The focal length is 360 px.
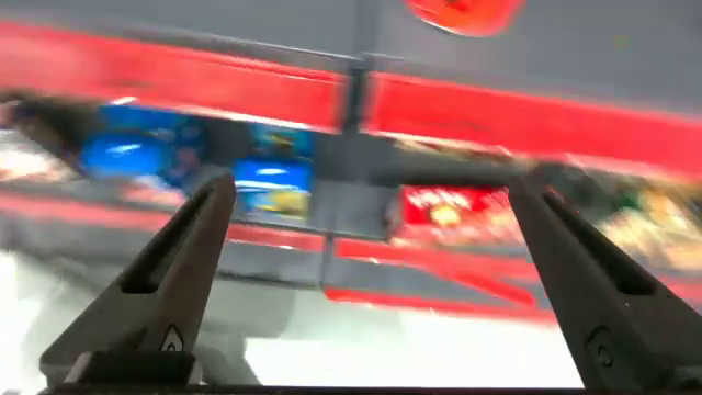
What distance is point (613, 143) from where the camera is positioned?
248 millimetres

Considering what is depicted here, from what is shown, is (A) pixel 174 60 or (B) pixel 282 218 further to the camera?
(B) pixel 282 218

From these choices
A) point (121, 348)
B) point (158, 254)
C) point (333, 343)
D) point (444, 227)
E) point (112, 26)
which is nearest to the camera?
point (121, 348)

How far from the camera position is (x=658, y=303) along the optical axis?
0.075 metres

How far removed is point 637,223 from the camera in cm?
49.0

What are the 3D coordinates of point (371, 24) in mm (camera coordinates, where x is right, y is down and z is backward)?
(14, -112, -233)

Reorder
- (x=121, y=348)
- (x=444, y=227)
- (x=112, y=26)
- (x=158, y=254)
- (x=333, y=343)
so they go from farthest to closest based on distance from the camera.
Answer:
(x=333, y=343), (x=444, y=227), (x=112, y=26), (x=158, y=254), (x=121, y=348)

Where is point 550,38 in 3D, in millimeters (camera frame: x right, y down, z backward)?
(138, -109, -245)

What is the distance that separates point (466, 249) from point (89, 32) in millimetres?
559

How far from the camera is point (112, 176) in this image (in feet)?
1.641

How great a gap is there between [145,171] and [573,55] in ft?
1.626

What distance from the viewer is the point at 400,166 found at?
644 mm

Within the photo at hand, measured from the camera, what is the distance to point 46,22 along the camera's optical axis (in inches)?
8.54

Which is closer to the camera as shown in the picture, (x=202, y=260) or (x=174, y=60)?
(x=202, y=260)

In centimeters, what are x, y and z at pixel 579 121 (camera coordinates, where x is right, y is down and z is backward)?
(15.5, -5.1, -24.0)

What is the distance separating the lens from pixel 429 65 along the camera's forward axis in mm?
234

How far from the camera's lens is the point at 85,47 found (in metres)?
0.225

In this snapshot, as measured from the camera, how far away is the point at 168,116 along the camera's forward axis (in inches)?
19.69

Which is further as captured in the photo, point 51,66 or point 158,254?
point 51,66

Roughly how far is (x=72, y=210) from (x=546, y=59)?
26.90 inches

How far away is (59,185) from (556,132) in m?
0.688

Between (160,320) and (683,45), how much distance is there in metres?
0.356
